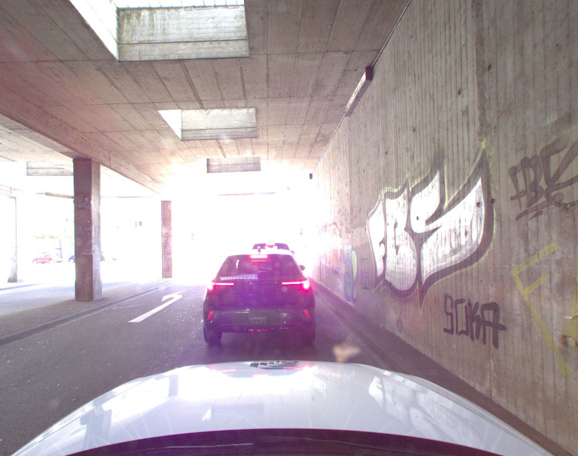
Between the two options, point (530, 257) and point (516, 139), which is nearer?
point (530, 257)

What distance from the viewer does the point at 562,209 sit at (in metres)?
2.23

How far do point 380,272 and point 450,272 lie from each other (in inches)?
89.3

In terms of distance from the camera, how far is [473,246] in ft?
10.2

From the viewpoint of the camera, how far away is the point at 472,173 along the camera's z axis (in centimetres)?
312

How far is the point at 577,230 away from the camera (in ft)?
6.91

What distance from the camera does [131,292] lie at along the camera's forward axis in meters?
9.83

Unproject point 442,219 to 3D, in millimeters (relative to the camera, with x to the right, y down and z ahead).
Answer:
(1796, -87, 3649)

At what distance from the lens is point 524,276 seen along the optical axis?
8.22 feet

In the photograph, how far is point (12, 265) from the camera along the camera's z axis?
14588 millimetres

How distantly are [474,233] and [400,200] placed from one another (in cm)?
171

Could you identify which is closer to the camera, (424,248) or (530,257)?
(530,257)

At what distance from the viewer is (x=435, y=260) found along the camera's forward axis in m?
3.79

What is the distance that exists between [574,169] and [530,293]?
0.94m

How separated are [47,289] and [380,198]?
14037 mm

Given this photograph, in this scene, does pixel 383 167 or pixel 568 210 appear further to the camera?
pixel 383 167

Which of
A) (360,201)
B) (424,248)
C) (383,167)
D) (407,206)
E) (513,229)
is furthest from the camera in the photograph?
(360,201)

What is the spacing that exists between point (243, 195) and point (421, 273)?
14.7 m

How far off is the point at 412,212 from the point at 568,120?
2208mm

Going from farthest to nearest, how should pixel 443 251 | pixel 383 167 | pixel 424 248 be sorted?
pixel 383 167 → pixel 424 248 → pixel 443 251

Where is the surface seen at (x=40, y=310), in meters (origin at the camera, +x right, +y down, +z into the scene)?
(-6.06, 1.98, 6.78)

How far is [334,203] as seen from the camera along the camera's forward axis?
30.7ft

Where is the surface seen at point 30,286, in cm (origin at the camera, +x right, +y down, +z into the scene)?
(-1310, 294, 1414)
